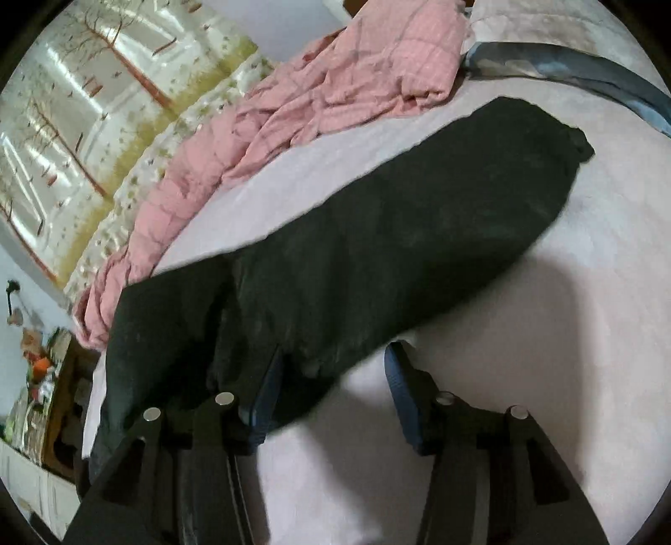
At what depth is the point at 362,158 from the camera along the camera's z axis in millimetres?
259

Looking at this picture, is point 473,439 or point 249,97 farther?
point 249,97

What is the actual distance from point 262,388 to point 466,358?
82mm

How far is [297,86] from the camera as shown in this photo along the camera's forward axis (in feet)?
1.350

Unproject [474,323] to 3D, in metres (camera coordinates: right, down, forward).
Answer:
(0.062, 0.018, 0.101)

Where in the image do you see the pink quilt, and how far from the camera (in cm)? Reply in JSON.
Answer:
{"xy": [336, 84], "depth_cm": 35.2}

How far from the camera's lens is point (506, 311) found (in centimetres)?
9.4

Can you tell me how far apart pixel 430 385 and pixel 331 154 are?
1.033ft

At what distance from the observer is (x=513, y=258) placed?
0.334ft

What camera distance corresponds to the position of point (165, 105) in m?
0.689

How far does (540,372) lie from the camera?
0.233ft

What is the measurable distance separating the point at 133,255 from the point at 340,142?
847 mm

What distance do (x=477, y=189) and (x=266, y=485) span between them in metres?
0.205

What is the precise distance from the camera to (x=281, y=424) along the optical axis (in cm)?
12.7

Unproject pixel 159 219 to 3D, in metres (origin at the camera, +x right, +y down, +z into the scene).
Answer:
(-0.594, -0.216, 0.715)

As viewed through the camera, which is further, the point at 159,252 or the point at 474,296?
the point at 159,252

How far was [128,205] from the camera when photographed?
2.677 ft

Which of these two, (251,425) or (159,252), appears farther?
(159,252)
